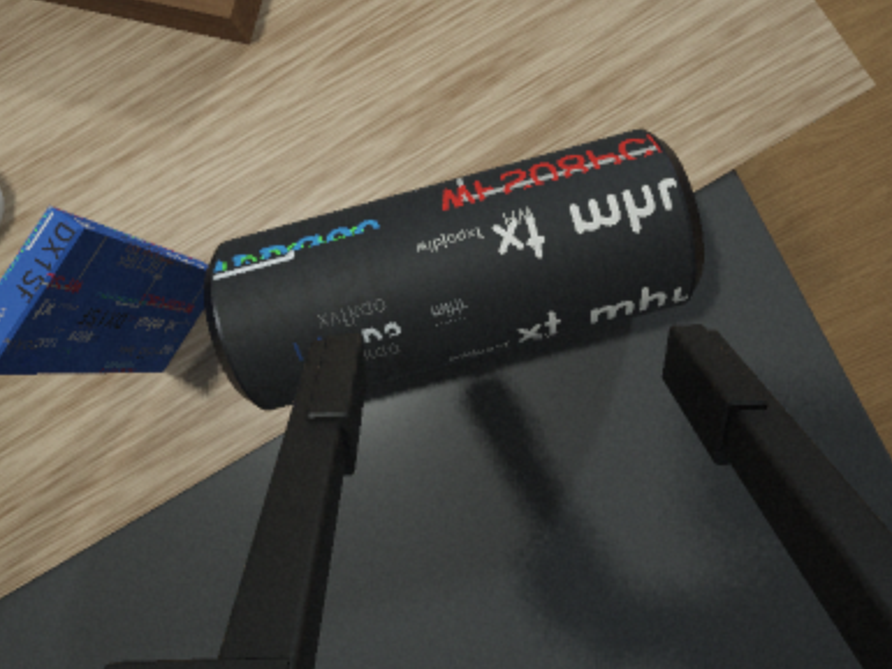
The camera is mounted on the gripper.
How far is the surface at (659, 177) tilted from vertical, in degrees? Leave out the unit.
76
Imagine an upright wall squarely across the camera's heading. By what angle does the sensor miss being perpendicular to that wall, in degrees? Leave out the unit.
5
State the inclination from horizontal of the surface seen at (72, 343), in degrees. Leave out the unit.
90
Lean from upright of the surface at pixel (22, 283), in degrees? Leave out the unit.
90
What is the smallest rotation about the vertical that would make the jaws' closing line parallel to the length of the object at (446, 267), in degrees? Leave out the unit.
13
